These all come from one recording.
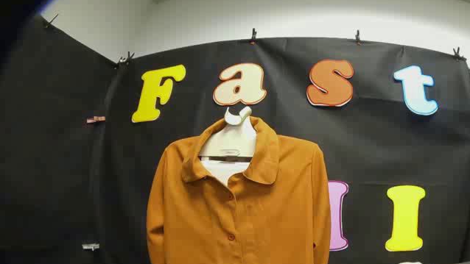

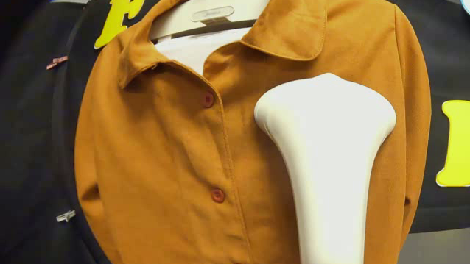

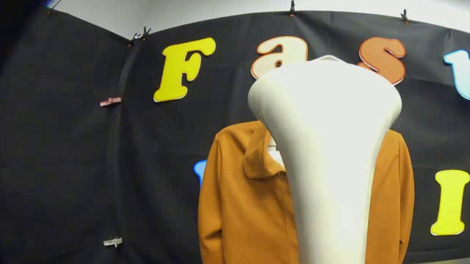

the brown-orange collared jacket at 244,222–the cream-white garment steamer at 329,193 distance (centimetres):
38.8
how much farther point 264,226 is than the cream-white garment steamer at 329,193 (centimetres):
33.8
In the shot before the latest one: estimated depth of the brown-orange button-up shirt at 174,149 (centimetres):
24.8
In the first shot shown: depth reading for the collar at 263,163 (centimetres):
50.0
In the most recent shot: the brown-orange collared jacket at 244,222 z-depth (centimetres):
44.2
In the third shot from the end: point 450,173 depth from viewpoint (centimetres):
69.6
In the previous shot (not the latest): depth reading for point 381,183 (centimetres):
17.7
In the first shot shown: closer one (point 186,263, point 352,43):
point 186,263
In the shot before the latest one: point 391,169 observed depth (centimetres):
17.5
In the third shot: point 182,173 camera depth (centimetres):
95.1
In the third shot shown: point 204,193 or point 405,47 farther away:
point 405,47
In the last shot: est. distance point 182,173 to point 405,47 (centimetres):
108.3
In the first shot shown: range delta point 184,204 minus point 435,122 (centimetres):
-23.8
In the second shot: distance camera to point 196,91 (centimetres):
22.7
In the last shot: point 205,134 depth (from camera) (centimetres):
95.3
